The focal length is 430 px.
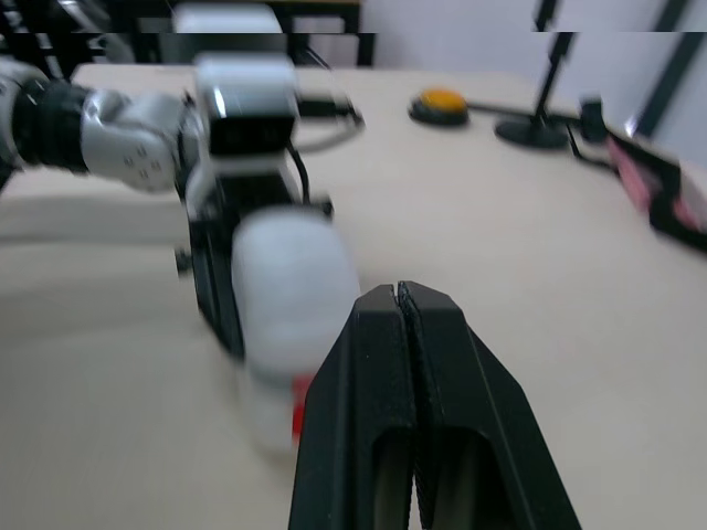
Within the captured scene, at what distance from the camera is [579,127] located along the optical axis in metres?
0.568

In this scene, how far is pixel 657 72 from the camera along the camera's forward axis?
0.697 m

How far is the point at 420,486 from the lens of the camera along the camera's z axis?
67 millimetres

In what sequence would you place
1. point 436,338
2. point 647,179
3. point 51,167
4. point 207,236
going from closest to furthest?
point 436,338, point 207,236, point 51,167, point 647,179

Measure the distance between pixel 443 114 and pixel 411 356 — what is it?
1.752ft

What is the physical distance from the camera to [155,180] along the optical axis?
295 millimetres

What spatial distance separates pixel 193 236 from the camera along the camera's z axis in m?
0.214

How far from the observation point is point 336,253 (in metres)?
0.166

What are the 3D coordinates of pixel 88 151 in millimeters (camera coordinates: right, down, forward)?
(-177, -76, 282)

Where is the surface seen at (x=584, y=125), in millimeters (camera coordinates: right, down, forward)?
(294, -182, 552)

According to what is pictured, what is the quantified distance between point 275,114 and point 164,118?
131 mm

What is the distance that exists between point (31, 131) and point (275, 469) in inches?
10.39

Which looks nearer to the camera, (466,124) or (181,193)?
(181,193)

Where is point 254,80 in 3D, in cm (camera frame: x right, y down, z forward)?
(-4.5, -8.3, 19.0)

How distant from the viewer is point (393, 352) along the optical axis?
0.216 ft

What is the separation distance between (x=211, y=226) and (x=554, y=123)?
51.4 centimetres

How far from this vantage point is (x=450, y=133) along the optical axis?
0.582 m

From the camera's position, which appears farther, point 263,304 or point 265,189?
point 265,189

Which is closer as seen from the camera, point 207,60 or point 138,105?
point 207,60

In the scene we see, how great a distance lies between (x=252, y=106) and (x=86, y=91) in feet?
0.561

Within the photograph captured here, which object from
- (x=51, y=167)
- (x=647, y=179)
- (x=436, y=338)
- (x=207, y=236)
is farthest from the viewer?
(x=647, y=179)

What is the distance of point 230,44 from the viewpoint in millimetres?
190

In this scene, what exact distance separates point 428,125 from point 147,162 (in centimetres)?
40.4
